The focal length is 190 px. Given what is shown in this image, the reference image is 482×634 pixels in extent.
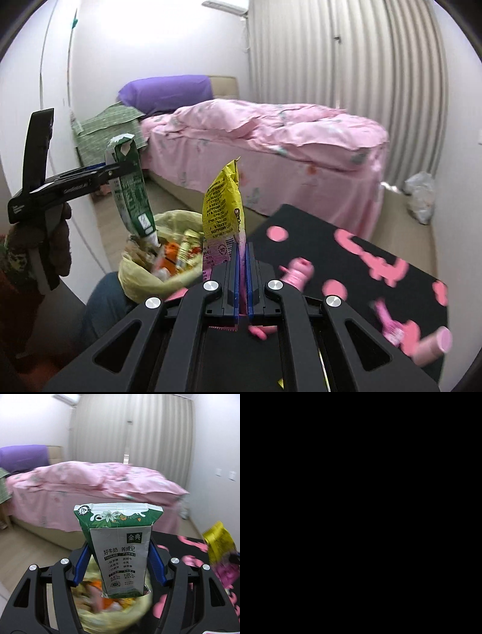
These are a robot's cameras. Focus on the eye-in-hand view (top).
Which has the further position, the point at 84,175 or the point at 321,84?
the point at 321,84

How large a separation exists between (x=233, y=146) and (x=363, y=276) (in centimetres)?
64.1

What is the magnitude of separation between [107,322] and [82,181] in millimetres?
292

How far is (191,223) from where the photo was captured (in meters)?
0.44

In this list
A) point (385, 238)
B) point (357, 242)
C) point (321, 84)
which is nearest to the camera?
point (357, 242)

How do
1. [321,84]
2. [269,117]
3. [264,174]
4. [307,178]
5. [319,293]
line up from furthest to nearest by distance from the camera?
[321,84] → [269,117] → [264,174] → [307,178] → [319,293]

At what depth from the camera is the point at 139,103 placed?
148.0 cm

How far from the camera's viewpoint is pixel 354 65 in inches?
54.68

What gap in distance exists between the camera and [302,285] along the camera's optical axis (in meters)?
0.26

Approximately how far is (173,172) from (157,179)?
43.3cm

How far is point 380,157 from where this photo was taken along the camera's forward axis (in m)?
0.62

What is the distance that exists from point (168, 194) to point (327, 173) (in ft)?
4.45

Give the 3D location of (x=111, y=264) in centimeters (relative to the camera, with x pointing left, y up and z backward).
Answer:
(79.7, -37.6, -88.9)

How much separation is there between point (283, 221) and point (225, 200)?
0.30 m

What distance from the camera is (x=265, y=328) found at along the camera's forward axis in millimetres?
202

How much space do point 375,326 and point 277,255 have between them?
23.2cm

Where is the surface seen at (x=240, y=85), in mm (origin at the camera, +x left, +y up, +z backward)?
(16, 1778, -2420)

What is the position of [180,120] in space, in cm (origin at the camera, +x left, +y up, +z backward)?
(34.9, 47.2, -96.0)

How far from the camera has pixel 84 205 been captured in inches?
33.80

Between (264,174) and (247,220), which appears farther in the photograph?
(247,220)

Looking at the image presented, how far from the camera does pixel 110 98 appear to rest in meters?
1.35

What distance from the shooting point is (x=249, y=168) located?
719 mm

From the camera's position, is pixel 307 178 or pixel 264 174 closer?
pixel 307 178
